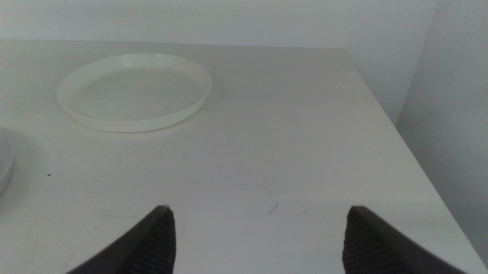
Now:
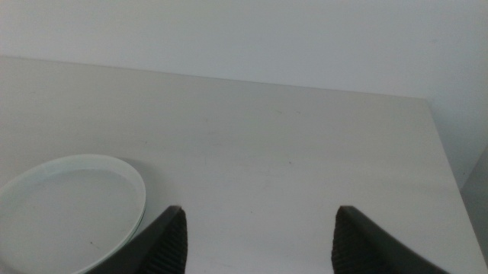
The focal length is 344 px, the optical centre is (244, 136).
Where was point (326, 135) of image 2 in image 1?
[243, 84]
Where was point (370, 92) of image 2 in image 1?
[285, 48]
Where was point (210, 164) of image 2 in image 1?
[106, 119]
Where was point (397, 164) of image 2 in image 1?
[318, 101]
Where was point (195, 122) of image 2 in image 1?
[89, 82]
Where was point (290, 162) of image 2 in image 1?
[203, 109]
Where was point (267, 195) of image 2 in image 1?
[177, 142]
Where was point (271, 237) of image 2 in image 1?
[182, 180]
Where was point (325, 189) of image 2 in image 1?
[244, 129]
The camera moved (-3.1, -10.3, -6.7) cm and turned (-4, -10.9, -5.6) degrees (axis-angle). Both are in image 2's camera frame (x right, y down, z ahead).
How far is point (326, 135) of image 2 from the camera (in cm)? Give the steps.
Same point in image 1: (243, 84)
Lens distortion: small
Corrected for the turn = (243, 84) rotated by (4, 10.9, 5.6) degrees = (316, 61)
Disparity in y = 61 - 135 = -74 px
Pixels from centre = 61 - 136 = -75 px
Depth = (focal length × move down - pixels from centre × move ahead) / disparity = (344 × (-10.3) - (-75) × (-6.7)) / (-74) = (-3543.2 - 502.5) / (-74) = -4045.7 / (-74) = 54.7 cm
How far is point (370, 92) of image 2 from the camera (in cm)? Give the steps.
Same point in image 1: (285, 48)
Lens distortion: small
Corrected for the turn = (285, 48) rotated by (4, 10.9, 5.6) degrees = (366, 25)
Disparity in y = 25 - 92 = -67 px
Pixels from centre = 25 - 136 = -111 px
Depth = (focal length × move down - pixels from centre × move ahead) / disparity = (344 × (-10.3) - (-111) × (-6.7)) / (-67) = (-3543.2 - 743.7) / (-67) = -4286.9 / (-67) = 64.0 cm
